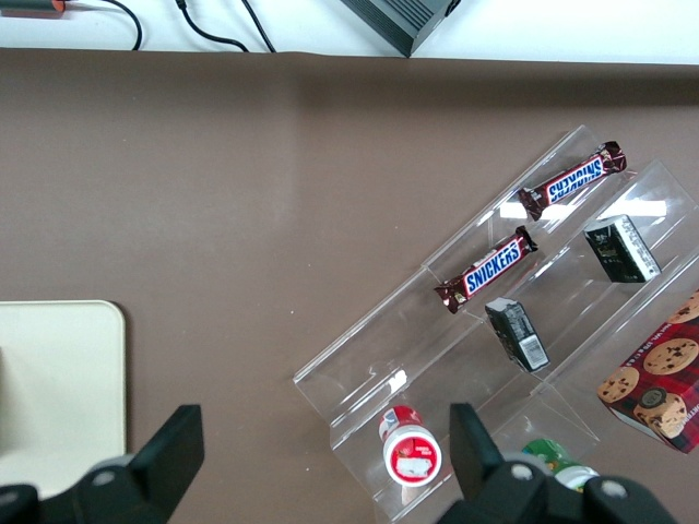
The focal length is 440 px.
Let me know the depth of pixel (379,116).
(A) 24.0 in
(B) 6.7 in
(C) 15.7 in
(D) 10.2 in
Answer:
(A)
Find the depth of pixel (549,94).
(A) 6.7 in
(B) 24.6 in
(C) 12.9 in
(D) 3.5 in
Answer:
(B)
Report the depth value at pixel (469,179).
(A) 48.6 in
(B) 97.8 in
(C) 24.2 in
Answer:
(C)
distance camera pixel (249,39)
(A) 52.7 in
(B) 24.0 in
(C) 10.9 in
Answer:
(B)
From the camera, how far is pixel (179,360)?
(A) 11.1 in
(B) 5.3 in
(C) 49.3 in
(D) 23.4 in
Answer:
(D)
I'd like the distance from the camera to pixel (354,217).
(A) 11.9 in
(B) 5.9 in
(C) 23.7 in
Answer:
(C)
